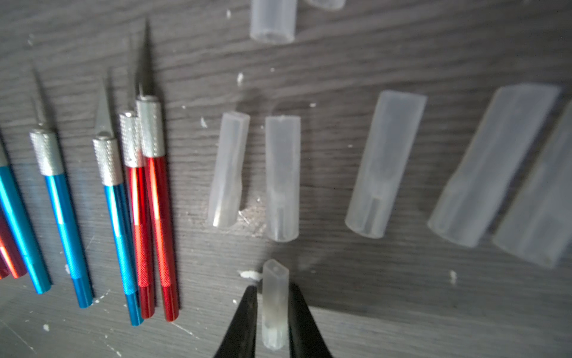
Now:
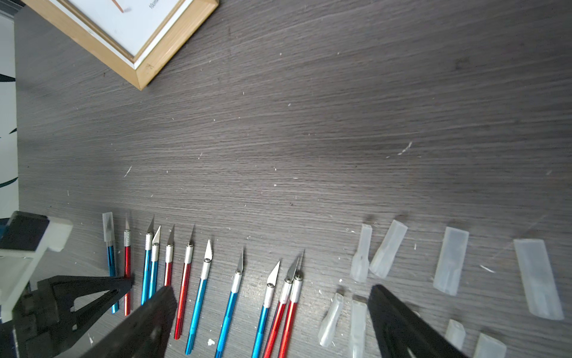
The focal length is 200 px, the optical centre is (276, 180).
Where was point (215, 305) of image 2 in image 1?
[47, 211]
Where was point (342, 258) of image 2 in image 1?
[233, 11]
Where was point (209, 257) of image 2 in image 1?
out of view
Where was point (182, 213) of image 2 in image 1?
out of view
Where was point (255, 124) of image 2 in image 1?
out of view
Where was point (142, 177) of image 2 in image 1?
out of view
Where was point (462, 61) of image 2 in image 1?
out of view
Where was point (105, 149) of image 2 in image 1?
out of view
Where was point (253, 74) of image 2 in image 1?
out of view
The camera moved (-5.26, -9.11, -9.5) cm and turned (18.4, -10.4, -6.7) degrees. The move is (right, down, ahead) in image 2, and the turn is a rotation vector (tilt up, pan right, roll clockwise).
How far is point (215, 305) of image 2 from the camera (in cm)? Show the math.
Match in image 1: (47, 211)
Lens distortion: small, but non-square pixels can throw off triangulation
Depth ≈ 23.5 cm
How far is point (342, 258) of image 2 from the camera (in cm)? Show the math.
Match in image 1: (233, 11)
Lens distortion: small, but non-square pixels can throw off triangulation
Depth ≈ 17.3 cm
